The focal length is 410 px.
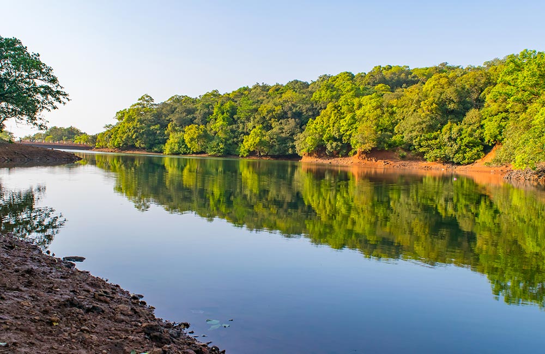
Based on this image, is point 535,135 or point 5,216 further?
point 535,135

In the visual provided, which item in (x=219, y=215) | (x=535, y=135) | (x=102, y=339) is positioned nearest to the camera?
(x=102, y=339)

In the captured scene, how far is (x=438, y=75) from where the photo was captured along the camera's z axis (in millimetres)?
74188

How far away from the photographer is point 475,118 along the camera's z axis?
62.0 m

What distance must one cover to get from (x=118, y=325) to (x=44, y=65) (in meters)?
33.2

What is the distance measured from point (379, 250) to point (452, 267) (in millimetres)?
2113

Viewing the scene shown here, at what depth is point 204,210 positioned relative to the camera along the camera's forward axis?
1855 centimetres

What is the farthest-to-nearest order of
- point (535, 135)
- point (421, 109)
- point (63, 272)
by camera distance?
point (421, 109) > point (535, 135) > point (63, 272)

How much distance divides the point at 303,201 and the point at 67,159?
46033 millimetres

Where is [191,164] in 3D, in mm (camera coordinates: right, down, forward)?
(-11640, -1764, 59250)

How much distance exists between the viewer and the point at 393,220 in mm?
17438

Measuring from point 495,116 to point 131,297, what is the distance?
2461 inches

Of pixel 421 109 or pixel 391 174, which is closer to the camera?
pixel 391 174

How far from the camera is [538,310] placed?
26.3 ft

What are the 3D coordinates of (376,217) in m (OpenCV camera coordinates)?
(4.58, 1.76, 18.08)

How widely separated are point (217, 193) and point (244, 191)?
1977mm

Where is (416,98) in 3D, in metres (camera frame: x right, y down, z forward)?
(24.71, -13.55, 70.88)

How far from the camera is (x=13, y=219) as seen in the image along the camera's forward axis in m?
13.9

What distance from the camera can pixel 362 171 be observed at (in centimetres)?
5438

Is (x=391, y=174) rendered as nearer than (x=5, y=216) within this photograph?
No

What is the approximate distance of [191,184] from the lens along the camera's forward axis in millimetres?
29172

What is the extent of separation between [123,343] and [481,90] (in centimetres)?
7454

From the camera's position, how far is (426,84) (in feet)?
247
